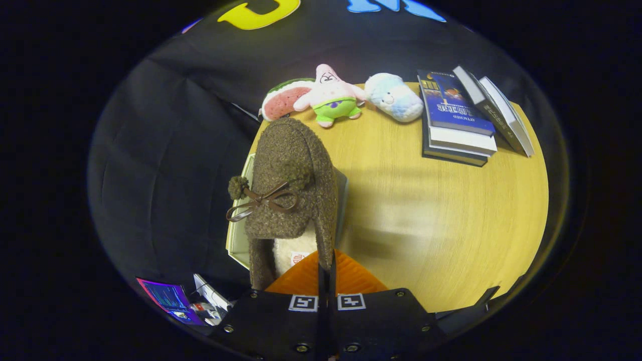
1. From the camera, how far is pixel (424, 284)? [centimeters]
26.1 centimeters.
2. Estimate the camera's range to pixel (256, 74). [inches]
22.0 inches.
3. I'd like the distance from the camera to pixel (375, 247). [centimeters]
33.9 centimeters.
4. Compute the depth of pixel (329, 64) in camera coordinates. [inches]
18.9 inches.
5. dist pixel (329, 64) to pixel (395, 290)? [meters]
0.751 meters.
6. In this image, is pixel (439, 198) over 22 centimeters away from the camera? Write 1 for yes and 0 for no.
1
